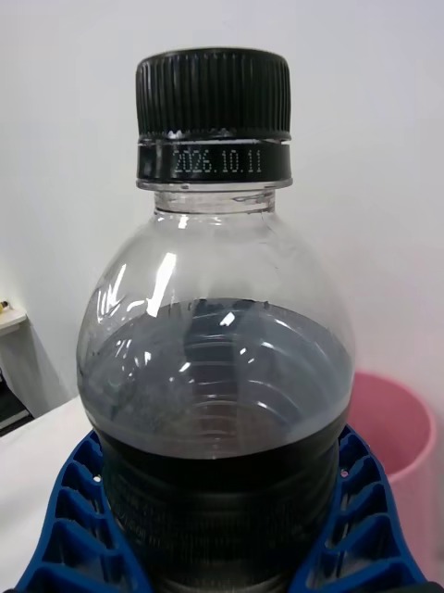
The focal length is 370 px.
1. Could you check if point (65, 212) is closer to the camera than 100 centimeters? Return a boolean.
True
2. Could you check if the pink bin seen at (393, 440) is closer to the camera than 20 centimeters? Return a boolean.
False
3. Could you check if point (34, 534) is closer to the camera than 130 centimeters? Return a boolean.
True
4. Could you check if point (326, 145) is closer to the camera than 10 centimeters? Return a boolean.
False
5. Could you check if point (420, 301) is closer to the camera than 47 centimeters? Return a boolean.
True
